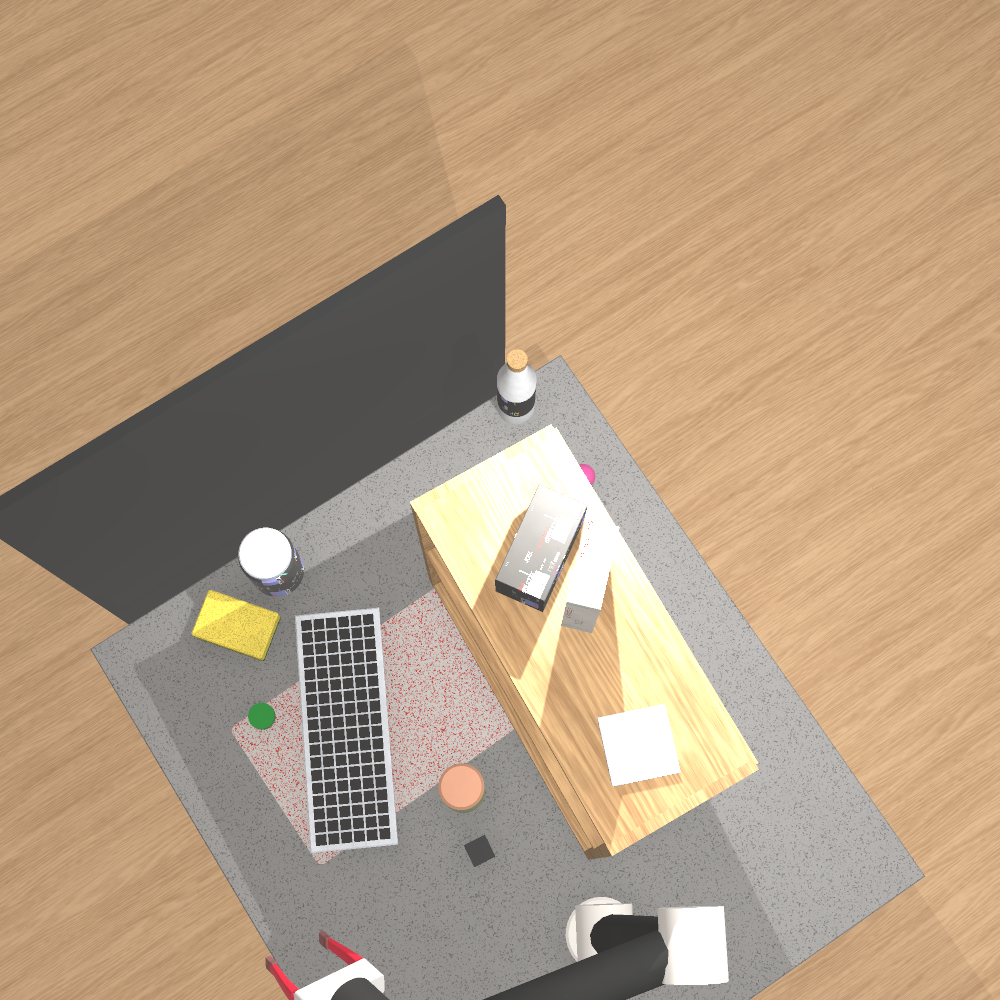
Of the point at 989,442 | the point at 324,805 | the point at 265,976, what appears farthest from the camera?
the point at 989,442

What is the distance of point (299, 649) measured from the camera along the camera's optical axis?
2.337 meters

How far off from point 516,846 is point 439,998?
24.4 centimetres

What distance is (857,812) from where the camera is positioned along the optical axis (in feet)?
7.516

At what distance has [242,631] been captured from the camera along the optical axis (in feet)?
7.629

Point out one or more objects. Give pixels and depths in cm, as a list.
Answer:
- block [479,851]: 224.4 cm
- tile [638,745]: 179.7 cm

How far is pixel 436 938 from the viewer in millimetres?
2249

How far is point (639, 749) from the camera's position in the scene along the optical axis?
70.69 inches

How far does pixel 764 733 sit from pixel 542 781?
1.132ft

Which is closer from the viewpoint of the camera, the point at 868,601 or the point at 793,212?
the point at 868,601

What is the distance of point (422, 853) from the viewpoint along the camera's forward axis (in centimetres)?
227.8

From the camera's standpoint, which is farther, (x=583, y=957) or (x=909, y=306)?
(x=909, y=306)

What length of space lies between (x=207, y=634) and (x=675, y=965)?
90.1cm

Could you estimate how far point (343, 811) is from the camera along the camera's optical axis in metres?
2.276

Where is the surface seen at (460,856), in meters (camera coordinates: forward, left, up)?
(2.277, 0.059, -0.531)

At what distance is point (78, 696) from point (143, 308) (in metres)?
0.825

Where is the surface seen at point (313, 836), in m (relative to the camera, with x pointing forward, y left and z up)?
(2.270, 0.277, -0.500)

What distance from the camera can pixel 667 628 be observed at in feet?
6.028
